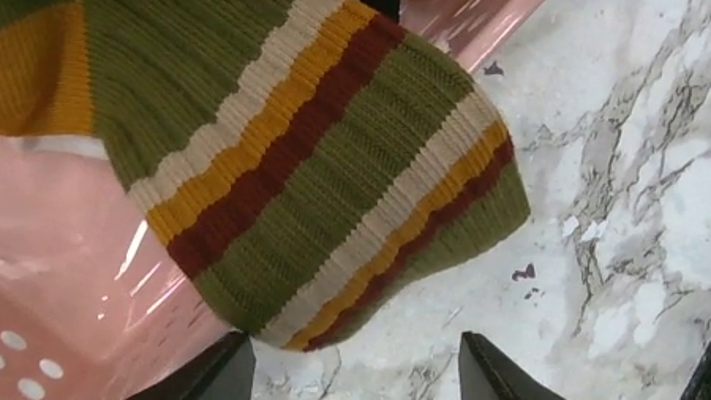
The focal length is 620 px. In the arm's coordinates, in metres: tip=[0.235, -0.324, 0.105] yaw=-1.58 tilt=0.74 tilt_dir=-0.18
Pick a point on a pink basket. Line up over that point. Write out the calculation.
Pink basket: at (33, 304)
Where the gripper would land: (332, 285)
Offset right in the picture ≈ -0.105 m
Offset up in the picture ≈ -0.003 m
Picture right, in the arm's axes = (cos(yaw), sin(yaw)) = (cos(-1.58), sin(-1.58)) = (-0.009, -1.000)
Picture up, in the arm's axes = (-sin(yaw), cos(yaw)) = (1.000, -0.009)
Move = offset right · picture right + offset up · picture up = -0.105 · (-0.009, -1.000) + (-0.003) · (1.000, -0.009) = (-0.002, 0.105) m
Target = tip + move = (0.235, -0.324) + (-0.002, 0.105) = (0.233, -0.219) m
Distance to move = √((-0.002)² + 0.105²) = 0.105 m
Lined up before the move (within 0.02 m)? 0.105 ≥ 0.02, so no
